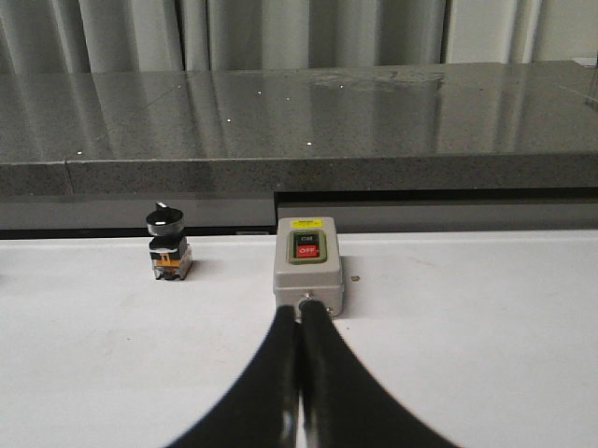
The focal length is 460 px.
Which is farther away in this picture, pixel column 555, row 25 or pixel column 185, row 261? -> Pixel column 555, row 25.
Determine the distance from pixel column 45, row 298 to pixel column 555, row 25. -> 1093 mm.
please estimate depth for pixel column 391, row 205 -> 523 mm.
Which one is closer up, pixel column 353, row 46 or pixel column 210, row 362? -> Pixel column 210, row 362.
